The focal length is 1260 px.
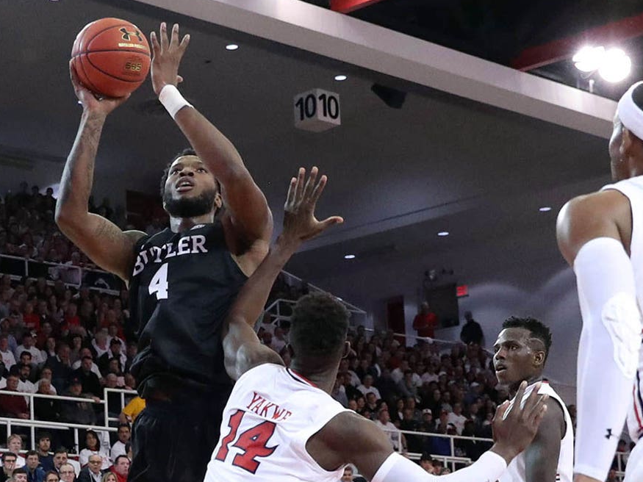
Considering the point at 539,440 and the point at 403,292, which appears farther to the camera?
the point at 403,292

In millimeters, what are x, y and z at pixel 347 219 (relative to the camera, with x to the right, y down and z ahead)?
(515, -434, 25231)

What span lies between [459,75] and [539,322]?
9.04 m

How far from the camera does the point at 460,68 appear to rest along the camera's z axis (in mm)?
14855

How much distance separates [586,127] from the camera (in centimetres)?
1671

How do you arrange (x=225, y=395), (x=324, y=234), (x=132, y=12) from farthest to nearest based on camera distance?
1. (x=324, y=234)
2. (x=132, y=12)
3. (x=225, y=395)

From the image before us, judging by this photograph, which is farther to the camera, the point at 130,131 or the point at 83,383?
the point at 130,131

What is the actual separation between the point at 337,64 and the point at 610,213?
11810 mm

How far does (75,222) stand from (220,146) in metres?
0.77

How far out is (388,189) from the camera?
79.5 feet

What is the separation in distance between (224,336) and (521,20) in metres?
11.0

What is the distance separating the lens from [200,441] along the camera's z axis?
4.74 m

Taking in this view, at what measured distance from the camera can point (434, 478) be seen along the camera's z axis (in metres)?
3.89

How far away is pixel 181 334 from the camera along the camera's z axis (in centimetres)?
480

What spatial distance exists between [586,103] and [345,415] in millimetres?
12976

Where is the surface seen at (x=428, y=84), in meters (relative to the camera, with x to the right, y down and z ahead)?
(1.29, -1.88, 15.12)

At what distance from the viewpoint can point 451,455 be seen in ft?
60.8

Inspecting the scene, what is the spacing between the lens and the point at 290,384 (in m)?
4.09

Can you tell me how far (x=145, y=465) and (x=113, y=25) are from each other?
79.2 inches

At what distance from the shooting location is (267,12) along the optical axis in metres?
13.0

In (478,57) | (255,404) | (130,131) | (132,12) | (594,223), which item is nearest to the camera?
(594,223)

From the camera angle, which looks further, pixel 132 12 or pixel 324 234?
pixel 324 234

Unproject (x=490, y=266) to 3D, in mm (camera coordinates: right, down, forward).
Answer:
(3657, 549, 27211)
